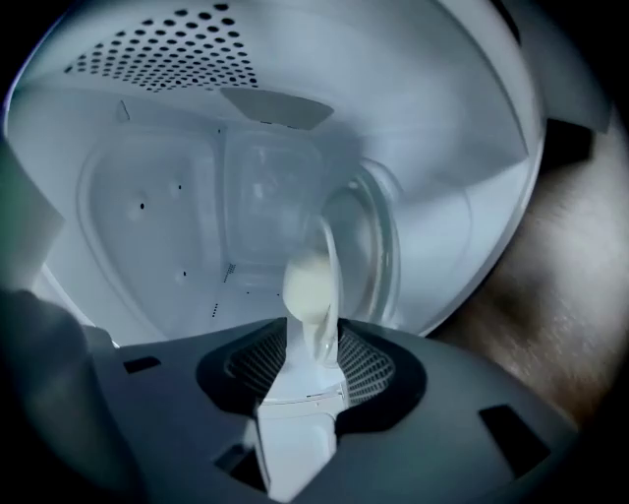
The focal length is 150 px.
- camera depth of the point at (344,350): 88 millimetres
- the point at (281,239) ↔ the point at (265,227) distance: 44 millimetres
- the point at (281,239) distance to camera: 324 millimetres
- camera-nearest of the point at (264,127) and the point at (225,193): The point at (264,127)
- distance from camera to the point at (299,367): 185 millimetres
- the point at (265,227) distance from lens: 301 millimetres
- distance from camera to the point at (224,147): 188 millimetres
